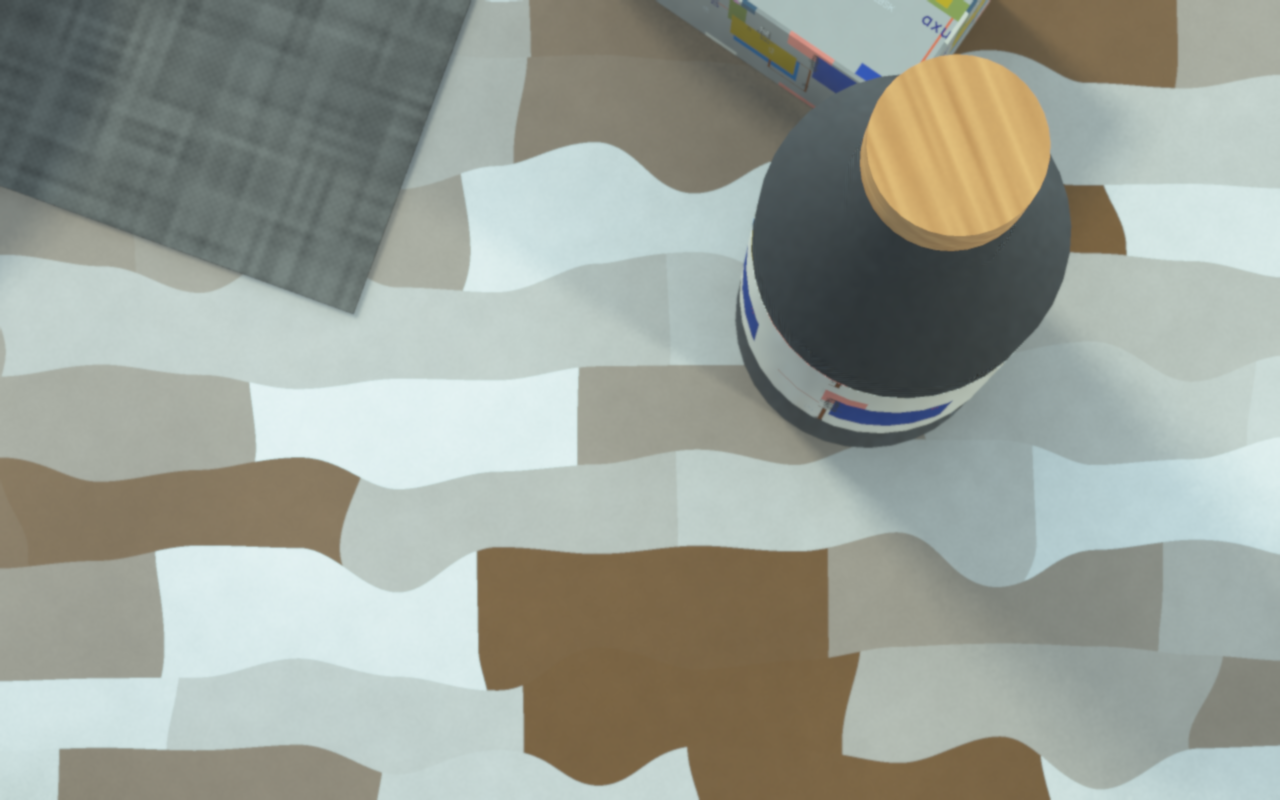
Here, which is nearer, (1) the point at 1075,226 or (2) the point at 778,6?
(2) the point at 778,6

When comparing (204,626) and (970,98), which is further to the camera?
(204,626)

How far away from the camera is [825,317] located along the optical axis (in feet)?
2.101

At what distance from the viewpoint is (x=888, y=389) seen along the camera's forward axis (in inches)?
26.01

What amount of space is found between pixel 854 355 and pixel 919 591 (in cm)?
15.2

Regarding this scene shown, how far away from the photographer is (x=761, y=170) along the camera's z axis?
0.796m

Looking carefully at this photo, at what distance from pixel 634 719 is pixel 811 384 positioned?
0.118 m

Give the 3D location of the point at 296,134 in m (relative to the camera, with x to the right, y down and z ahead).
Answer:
(-0.079, -0.061, 0.794)

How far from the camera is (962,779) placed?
0.782 metres

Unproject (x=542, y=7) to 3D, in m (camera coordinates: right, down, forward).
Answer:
(-0.023, -0.091, 0.799)

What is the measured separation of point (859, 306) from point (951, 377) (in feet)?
0.101

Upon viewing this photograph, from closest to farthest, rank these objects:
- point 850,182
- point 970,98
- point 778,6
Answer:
1. point 970,98
2. point 850,182
3. point 778,6

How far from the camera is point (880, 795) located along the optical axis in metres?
0.781

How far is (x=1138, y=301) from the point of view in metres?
0.793

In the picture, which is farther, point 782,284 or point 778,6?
point 778,6

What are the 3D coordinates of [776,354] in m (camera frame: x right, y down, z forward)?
(0.028, -0.009, 0.705)

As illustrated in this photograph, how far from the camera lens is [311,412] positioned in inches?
31.10

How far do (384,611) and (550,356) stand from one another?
7.0 cm

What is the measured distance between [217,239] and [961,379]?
0.697ft

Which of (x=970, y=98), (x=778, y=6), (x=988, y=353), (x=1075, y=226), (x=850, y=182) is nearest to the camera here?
(x=970, y=98)

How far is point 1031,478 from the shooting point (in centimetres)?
78.9

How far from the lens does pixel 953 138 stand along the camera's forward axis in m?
0.562

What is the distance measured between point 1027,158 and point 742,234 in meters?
0.235
